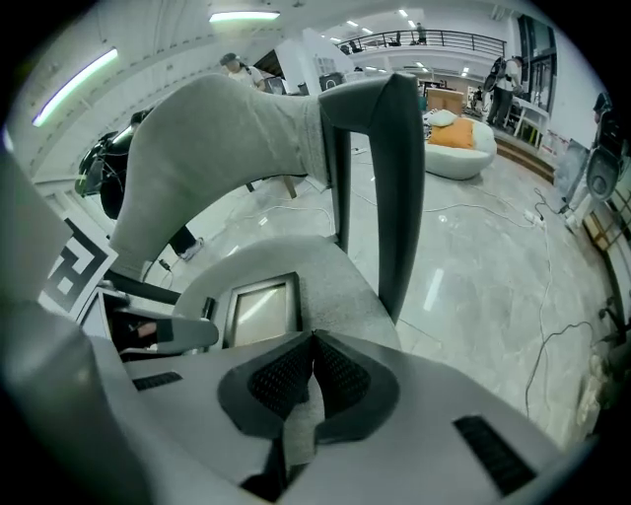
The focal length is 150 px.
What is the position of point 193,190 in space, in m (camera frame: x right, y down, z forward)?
(-0.276, -0.152, 0.263)

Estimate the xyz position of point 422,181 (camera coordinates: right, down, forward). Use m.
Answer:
(0.061, -0.044, 0.069)

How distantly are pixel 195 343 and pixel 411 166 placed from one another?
8.45 inches

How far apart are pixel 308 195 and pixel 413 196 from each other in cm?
121.0

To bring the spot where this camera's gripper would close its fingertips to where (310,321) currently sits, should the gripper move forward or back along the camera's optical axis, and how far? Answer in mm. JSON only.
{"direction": "forward", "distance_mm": 65}

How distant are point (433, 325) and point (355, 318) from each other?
548 millimetres

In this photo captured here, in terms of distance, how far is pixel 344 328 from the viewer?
0.512ft

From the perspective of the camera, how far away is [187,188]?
0.836 feet

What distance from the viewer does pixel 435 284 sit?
547 mm

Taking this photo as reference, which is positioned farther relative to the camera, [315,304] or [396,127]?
[315,304]

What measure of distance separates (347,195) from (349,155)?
5.7 centimetres

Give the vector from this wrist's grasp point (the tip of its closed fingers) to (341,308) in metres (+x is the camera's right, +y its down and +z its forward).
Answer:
(0.037, 0.007, 0.066)

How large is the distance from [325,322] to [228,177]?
33.4 cm

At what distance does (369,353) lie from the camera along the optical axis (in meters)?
0.070

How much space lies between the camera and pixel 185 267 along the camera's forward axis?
1139 mm

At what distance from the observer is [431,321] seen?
1.564 feet

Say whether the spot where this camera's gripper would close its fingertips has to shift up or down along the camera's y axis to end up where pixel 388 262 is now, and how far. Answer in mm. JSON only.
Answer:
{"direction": "up", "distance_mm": 49}

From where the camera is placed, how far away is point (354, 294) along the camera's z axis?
0.180m

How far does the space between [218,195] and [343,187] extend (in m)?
0.291

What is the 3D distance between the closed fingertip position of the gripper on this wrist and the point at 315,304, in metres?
0.078

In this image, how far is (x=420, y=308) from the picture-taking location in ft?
1.701

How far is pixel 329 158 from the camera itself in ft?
0.512

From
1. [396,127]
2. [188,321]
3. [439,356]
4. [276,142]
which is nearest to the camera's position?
[396,127]

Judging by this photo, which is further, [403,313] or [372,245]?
[372,245]

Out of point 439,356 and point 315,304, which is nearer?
point 315,304

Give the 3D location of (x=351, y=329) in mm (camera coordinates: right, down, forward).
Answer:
(39, 79, 153)

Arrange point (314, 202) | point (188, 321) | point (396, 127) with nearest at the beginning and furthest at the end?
point (396, 127)
point (188, 321)
point (314, 202)
